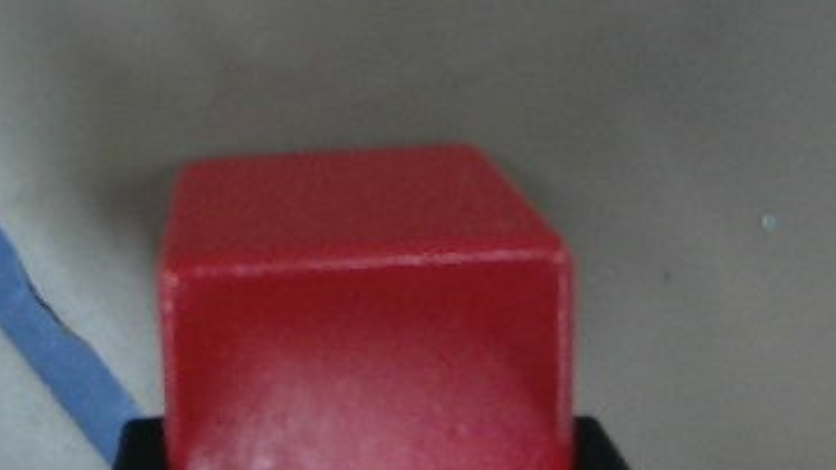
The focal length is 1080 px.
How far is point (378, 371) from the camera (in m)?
0.128
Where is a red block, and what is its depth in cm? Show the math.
Location: (364, 306)
Opposite edges: (167, 395), (567, 375)
Size in the image = sqrt((567 - 167)^2 + (395 - 375)^2) = 400 px
Actual size ≈ 4.8 cm
Depth = focal length * actual size / size in the image = 1080 * 4.8 / 400 = 13.0 cm
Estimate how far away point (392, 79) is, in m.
0.172
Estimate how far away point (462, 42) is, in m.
0.171
